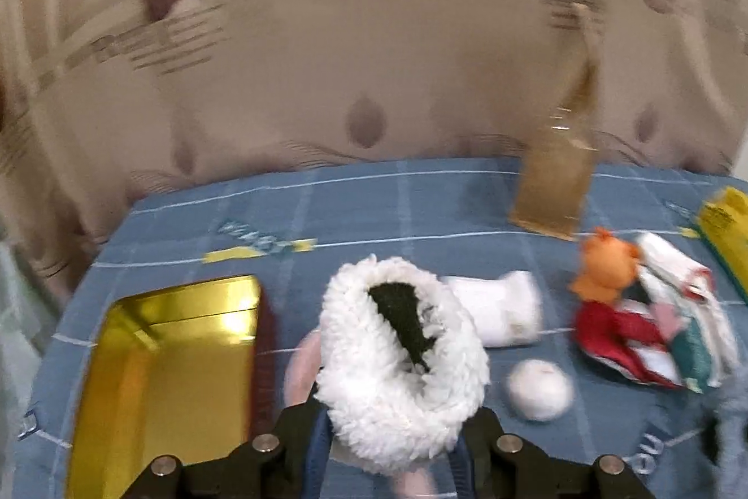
Q: A mislabeled point sits on the white sock ball although it was supposed to mark the white fluffy slipper sock at pixel (x=397, y=412). Is the mistake an offset to the left or right?
A: Right.
Q: Which side of the white fluffy slipper sock at pixel (x=397, y=412), left or right in the camera view, faces away from the white sock ball?
A: Left.
Q: Suppose one were moved onto the camera's line of sight to the other, both keeping their distances. Which of the white sock ball or the white fluffy slipper sock at pixel (x=397, y=412) would do the blocking?
A: The white fluffy slipper sock.
